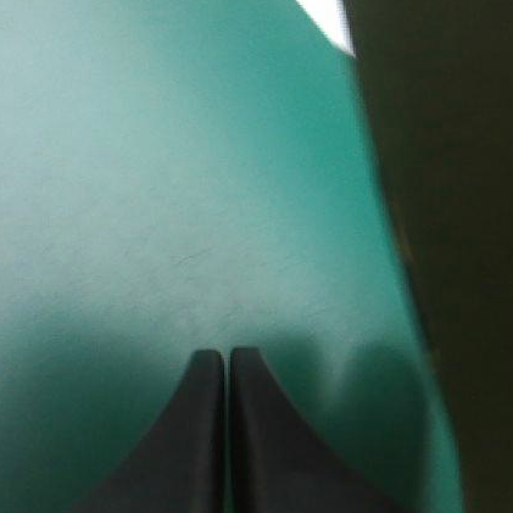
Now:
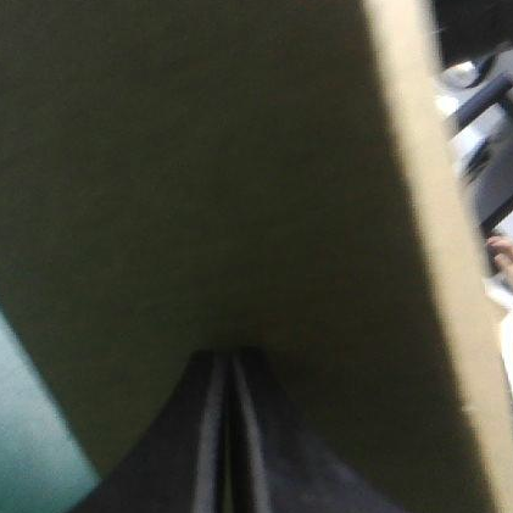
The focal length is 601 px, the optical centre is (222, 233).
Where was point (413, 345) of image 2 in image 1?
out of view
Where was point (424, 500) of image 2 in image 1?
out of view
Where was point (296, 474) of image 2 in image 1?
on the gripper
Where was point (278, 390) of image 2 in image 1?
on the gripper
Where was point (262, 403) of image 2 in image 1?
on the gripper
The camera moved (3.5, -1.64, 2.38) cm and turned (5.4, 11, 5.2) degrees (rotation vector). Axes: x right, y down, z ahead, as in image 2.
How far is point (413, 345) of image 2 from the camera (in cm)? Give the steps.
Same point in image 1: out of view, so can't triangulate
Depth by eye ≈ 10.6 cm
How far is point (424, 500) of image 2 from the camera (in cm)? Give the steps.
Same point in image 1: out of view, so can't triangulate
Depth by eye ≈ 12.1 cm
